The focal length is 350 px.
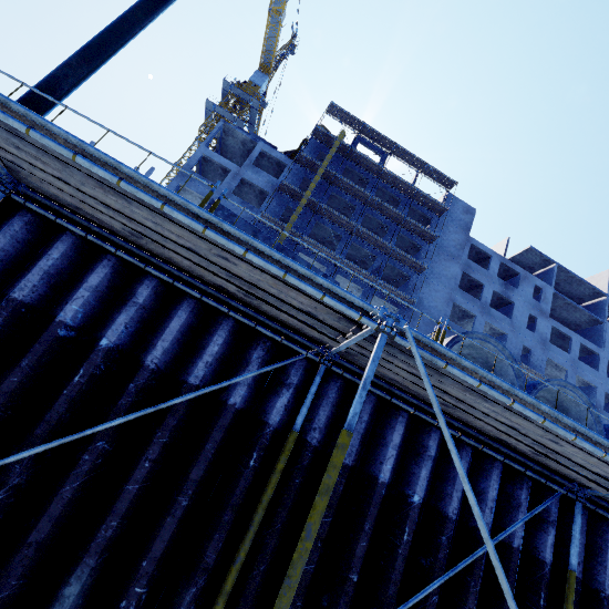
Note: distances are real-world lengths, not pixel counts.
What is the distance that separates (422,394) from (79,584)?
3866 millimetres

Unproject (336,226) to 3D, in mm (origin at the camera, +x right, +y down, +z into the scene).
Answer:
(3077, -7545, 34696)

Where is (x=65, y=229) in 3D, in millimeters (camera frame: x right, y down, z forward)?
(-2718, -848, 4096)

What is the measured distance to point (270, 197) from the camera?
31.5 metres

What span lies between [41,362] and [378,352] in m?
3.35

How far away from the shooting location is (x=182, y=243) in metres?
3.52

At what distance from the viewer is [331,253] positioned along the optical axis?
3164 cm

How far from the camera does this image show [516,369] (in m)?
5.92

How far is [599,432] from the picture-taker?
237 inches

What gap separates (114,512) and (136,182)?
302 cm

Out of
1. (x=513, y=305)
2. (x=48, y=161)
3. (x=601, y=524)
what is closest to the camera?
(x=48, y=161)

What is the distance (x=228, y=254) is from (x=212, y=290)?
0.99m

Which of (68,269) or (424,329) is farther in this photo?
(424,329)

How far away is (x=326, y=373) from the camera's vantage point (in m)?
4.44

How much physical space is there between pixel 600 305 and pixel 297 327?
53.5 meters

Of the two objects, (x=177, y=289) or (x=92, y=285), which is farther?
(x=177, y=289)

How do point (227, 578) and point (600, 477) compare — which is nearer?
point (227, 578)

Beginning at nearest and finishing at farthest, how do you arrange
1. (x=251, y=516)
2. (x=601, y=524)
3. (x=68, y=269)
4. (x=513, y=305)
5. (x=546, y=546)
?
(x=251, y=516)
(x=68, y=269)
(x=546, y=546)
(x=601, y=524)
(x=513, y=305)

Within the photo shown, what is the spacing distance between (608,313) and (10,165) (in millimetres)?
59330

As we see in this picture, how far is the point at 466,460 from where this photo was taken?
4.52m

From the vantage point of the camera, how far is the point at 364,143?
129 feet

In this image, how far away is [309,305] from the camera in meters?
3.49

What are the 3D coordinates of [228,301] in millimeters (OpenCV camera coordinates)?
(-890, -30, 4179)
